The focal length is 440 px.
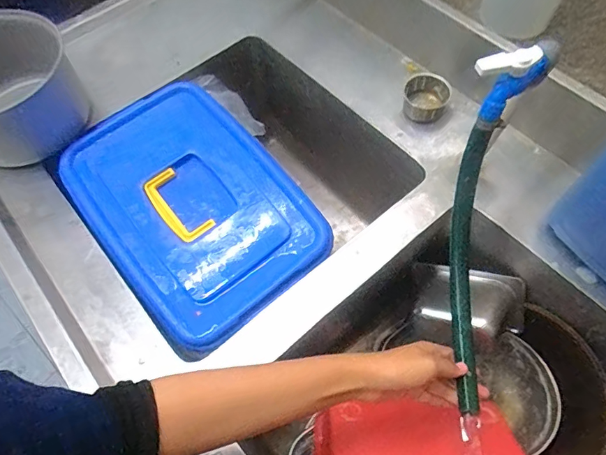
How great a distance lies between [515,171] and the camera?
647mm

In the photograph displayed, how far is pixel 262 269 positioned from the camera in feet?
2.05

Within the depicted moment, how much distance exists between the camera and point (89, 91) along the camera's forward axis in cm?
87.0

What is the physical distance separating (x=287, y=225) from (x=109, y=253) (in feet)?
0.88

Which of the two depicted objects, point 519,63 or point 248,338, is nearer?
point 519,63

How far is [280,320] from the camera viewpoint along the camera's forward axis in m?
0.57

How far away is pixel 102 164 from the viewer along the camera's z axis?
27.62 inches

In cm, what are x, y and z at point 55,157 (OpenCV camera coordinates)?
(-40.2, -11.4, 70.7)

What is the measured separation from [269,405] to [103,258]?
36.5 centimetres

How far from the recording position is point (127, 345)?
1.855ft

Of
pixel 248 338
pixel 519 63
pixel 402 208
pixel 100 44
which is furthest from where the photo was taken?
pixel 100 44

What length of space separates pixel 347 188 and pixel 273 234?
35.1 centimetres

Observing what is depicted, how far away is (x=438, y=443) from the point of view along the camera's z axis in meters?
0.50

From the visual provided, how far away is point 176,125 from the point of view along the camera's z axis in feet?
2.34

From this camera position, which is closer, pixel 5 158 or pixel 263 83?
pixel 5 158

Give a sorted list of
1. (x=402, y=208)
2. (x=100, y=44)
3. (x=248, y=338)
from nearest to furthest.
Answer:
(x=248, y=338), (x=402, y=208), (x=100, y=44)

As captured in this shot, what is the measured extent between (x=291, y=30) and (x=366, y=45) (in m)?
0.15

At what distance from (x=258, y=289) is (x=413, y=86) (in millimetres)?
405

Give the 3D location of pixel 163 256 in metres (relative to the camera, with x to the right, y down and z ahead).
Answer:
(-0.204, 0.042, 0.634)

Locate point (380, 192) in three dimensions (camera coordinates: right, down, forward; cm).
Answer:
(16.5, -7.4, 93.0)

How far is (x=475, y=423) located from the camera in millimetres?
459

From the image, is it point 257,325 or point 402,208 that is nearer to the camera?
point 257,325

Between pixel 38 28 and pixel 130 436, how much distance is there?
0.66 m
